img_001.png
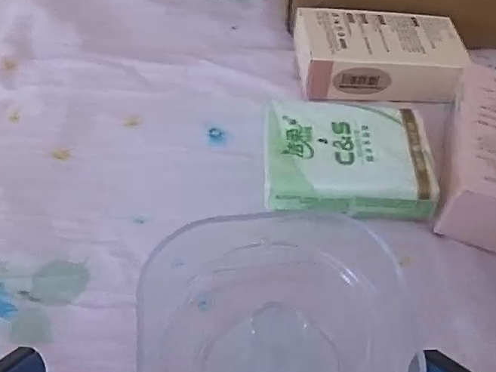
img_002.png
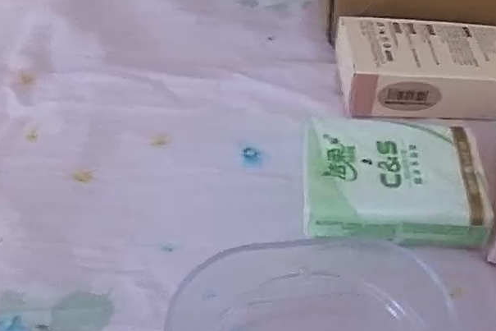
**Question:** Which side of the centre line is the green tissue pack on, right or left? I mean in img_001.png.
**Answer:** right

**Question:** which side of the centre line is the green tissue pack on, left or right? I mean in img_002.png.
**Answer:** right

